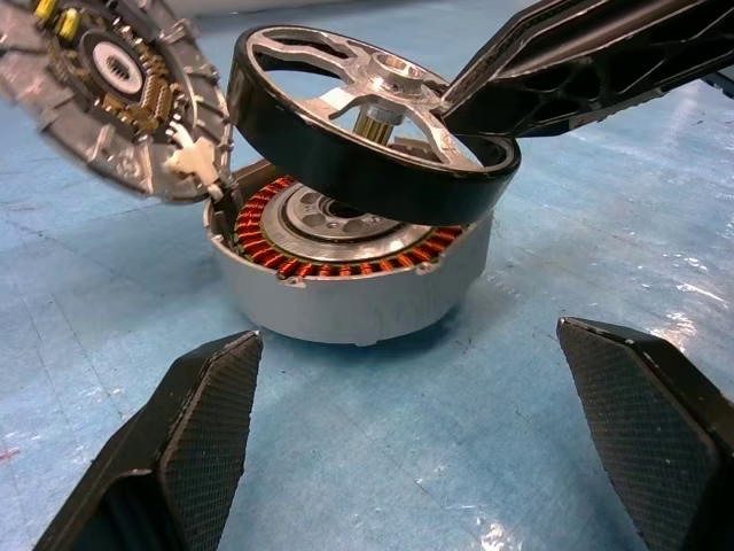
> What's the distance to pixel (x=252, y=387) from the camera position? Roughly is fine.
0.10 m
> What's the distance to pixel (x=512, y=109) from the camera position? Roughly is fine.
0.10 m
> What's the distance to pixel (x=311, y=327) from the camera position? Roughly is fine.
0.12 m
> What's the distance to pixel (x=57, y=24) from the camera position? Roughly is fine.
0.11 m
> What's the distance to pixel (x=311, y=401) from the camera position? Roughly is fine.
0.12 m
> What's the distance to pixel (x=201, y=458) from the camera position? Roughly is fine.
0.07 m
